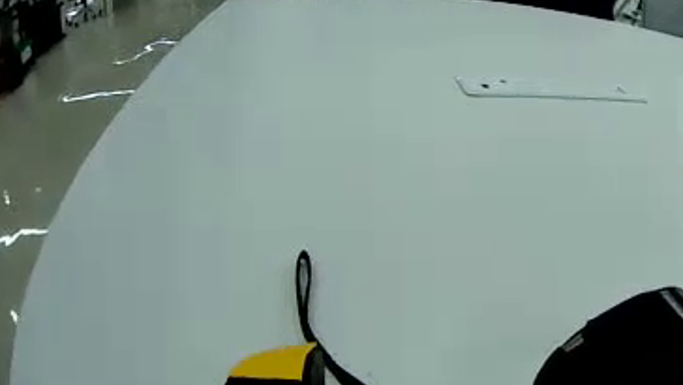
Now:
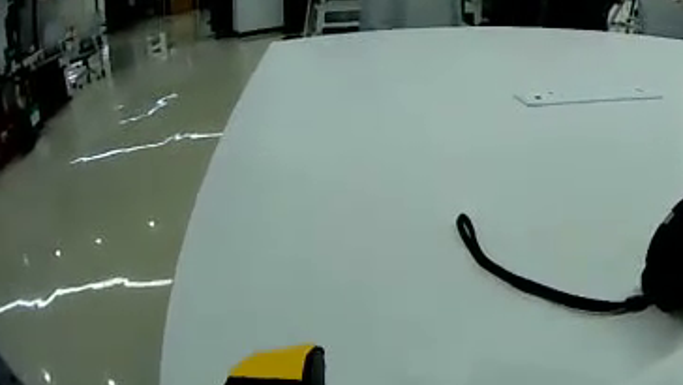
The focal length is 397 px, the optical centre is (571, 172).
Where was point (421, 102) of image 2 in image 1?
[343, 78]
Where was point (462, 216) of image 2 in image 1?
[309, 251]
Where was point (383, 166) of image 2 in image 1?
[258, 160]
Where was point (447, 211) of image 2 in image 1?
[301, 237]
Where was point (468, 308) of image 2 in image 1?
out of view
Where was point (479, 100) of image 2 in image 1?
[412, 82]
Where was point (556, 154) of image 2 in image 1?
[478, 166]
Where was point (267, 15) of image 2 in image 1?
out of view
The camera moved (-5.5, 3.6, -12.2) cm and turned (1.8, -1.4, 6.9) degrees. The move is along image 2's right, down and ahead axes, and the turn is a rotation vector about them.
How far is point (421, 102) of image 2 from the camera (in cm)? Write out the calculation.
In image 1: (343, 78)
Lens distortion: too large to triangulate
Estimated depth ≈ 53.8 cm
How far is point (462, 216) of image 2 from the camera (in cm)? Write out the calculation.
In image 1: (309, 251)
Lens distortion: too large to triangulate
Estimated depth ≈ 32.3 cm
